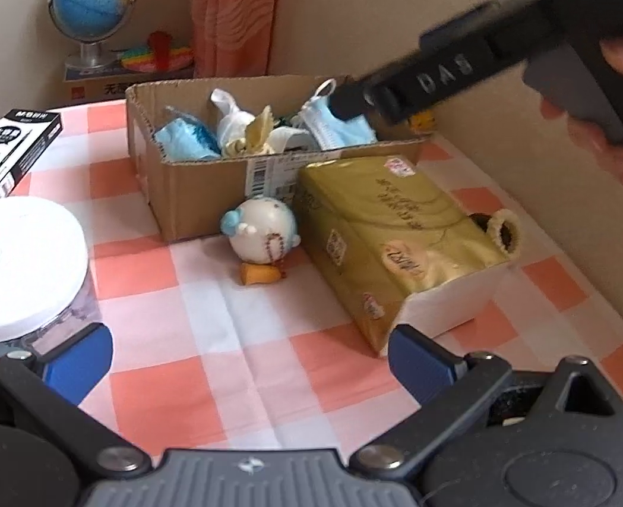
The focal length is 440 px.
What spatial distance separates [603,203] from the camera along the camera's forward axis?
36.1cm

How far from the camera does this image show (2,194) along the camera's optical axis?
30.5 centimetres

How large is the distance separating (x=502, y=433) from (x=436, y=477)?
17 millimetres

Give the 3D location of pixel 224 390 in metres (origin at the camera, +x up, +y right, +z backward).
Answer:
(-0.078, -0.048, -0.239)

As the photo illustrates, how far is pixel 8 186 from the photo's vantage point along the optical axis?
314 mm

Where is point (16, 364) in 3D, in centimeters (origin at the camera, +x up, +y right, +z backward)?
(-2.6, -6.4, -8.0)

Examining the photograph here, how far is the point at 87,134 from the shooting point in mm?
403

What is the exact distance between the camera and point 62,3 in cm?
80.0

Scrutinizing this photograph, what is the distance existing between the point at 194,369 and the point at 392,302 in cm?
12.0

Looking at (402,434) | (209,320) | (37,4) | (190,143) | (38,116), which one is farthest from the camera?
(37,4)

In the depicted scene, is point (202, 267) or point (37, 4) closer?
point (202, 267)

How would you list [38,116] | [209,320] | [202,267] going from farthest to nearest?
[38,116], [202,267], [209,320]

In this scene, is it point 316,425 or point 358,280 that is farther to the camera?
point 358,280

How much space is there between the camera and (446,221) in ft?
0.956

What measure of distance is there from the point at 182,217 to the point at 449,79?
8.19 inches

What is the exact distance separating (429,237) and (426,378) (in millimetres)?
169

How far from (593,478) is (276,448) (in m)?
0.191

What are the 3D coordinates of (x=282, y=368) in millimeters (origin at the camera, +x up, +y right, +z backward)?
(-68, -16, -258)

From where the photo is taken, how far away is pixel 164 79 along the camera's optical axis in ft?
3.266

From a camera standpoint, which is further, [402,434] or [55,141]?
[55,141]

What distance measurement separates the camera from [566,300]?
34.6 cm

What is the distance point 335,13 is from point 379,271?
60.2 centimetres

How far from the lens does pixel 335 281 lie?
30.0 centimetres
